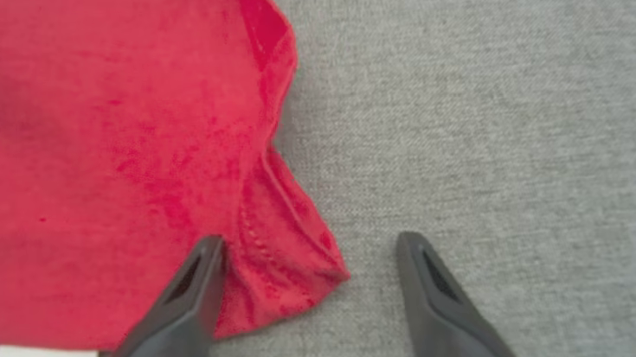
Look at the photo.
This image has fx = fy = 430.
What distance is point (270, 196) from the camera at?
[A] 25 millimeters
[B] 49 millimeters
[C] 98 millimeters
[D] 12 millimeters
C
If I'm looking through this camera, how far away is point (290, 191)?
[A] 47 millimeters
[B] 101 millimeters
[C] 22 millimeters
B
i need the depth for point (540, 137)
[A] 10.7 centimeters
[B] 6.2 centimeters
A
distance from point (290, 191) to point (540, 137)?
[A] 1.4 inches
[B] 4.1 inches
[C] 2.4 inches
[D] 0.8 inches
C
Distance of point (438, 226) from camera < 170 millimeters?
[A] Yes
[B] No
A
